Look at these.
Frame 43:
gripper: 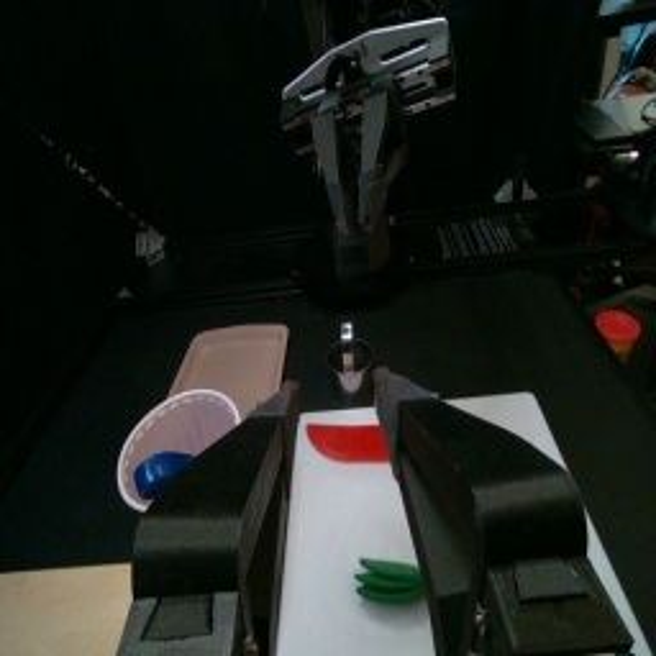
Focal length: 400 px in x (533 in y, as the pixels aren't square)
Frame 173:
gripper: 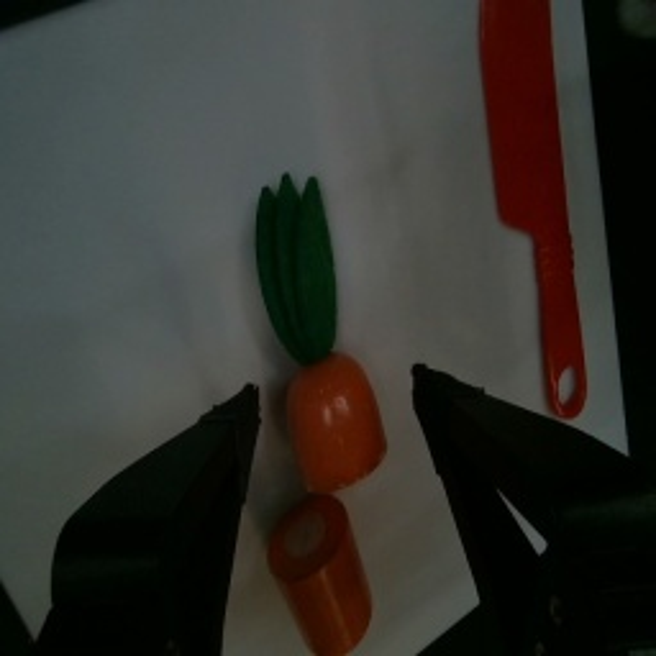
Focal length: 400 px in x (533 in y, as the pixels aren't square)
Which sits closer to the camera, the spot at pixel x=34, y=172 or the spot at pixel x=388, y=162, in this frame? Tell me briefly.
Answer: The spot at pixel x=34, y=172 is closest.
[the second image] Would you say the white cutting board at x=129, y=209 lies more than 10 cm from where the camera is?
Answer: yep
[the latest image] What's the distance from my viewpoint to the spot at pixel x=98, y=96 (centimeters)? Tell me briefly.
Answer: It's 15.0 cm away.
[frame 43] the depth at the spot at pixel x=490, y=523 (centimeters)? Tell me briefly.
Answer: Around 7.1 cm.
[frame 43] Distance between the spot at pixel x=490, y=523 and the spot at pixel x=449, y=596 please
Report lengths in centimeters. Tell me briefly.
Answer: That's roughly 3.8 cm.
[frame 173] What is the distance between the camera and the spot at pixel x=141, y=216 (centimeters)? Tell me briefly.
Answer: Estimated at 15.7 cm.
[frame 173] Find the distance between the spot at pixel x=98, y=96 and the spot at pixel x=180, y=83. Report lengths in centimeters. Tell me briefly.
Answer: Close to 3.0 cm.
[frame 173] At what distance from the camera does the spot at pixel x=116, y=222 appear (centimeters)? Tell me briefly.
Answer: 15.5 cm or so.
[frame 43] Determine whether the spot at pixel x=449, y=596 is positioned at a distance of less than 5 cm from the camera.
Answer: nope
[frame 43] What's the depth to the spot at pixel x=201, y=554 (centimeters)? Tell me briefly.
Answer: 6.9 cm, roughly.
